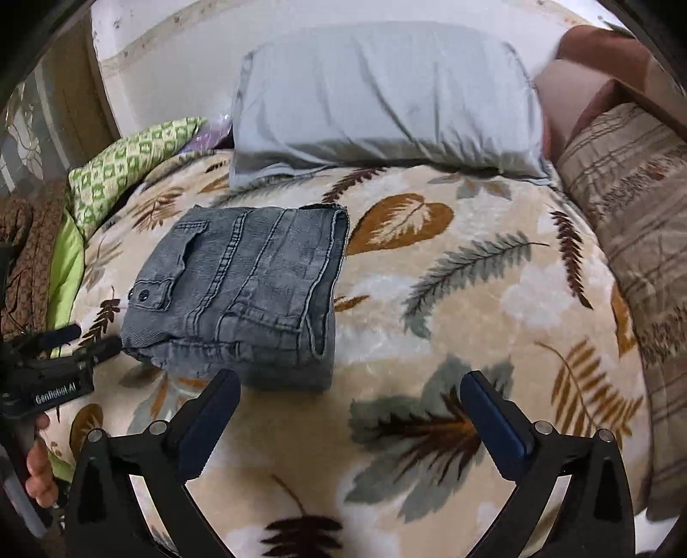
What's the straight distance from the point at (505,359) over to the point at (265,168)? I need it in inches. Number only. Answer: 18.4
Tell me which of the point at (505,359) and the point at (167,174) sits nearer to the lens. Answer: point at (505,359)
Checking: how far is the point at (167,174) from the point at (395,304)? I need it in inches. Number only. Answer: 24.8
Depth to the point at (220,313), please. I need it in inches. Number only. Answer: 7.8
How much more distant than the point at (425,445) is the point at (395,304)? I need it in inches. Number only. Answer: 3.4
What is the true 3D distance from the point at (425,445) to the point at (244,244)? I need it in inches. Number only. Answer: 9.8
